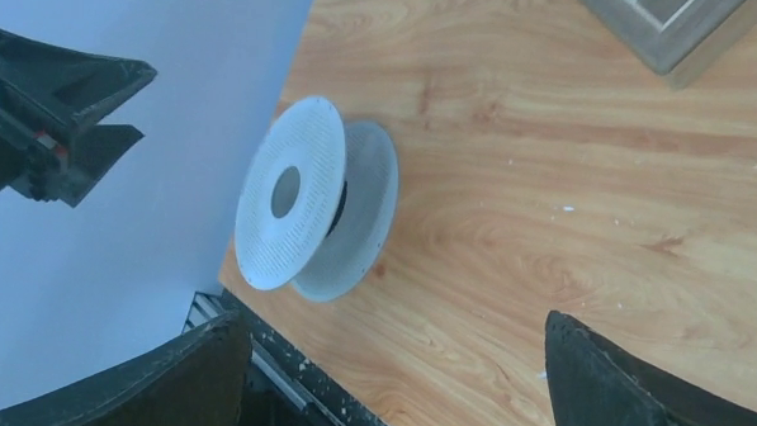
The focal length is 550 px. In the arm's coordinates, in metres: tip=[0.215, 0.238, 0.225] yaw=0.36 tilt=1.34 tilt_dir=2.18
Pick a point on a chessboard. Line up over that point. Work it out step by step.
Chessboard: pixel (677, 5)
Spot straight below the gripper: (693, 390)
Offset right in the picture ≈ 0.040 m, after correcting for the viewing angle (in raw pixels, the point is left of the landing spot)
Offset up in the picture ≈ 0.218 m
Picture right, in the arm's axes = (cos(yaw), sin(yaw)) = (cos(0.36), sin(0.36)) = (0.936, 0.352)
Picture up, in the arm's axes = (-sin(yaw), cos(yaw)) = (-0.352, 0.936)
Move = offset right · picture right + offset up · picture up = 0.040 · (0.936, 0.352) + 0.218 · (-0.352, 0.936) = (-0.039, 0.218) m
New position = tip + move = (0.215, 0.238) + (-0.039, 0.218) = (0.176, 0.456) m
Distance to move = √((-0.039)² + 0.218²) = 0.221 m
Already lined up (within 0.02 m)? 0.221 ≥ 0.02, so no
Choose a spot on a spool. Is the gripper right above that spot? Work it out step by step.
Spool: pixel (316, 212)
Spot straight below the gripper: (693, 390)
Offset right in the picture ≈ -0.268 m
Offset up in the picture ≈ 0.174 m
Picture right, in the arm's axes = (cos(yaw), sin(yaw)) = (cos(0.36), sin(0.36)) = (0.936, 0.352)
Picture up, in the arm's axes = (-sin(yaw), cos(yaw)) = (-0.352, 0.936)
Move = offset right · picture right + offset up · picture up = -0.268 · (0.936, 0.352) + 0.174 · (-0.352, 0.936) = (-0.312, 0.069) m
New position = tip + move = (0.215, 0.238) + (-0.312, 0.069) = (-0.097, 0.307) m
Distance to move = √((-0.312)² + 0.069²) = 0.320 m
Lined up (within 0.02 m)? 0.320 ≥ 0.02, so no
